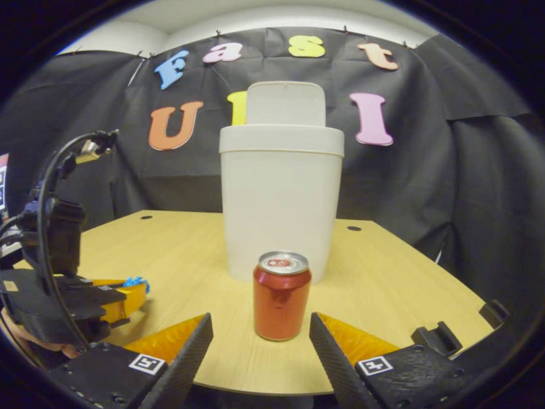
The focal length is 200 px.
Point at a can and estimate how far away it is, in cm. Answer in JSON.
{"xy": [280, 295], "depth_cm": 19.4}
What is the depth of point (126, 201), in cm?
95.0
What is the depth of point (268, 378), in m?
0.160
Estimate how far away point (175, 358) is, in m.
0.078
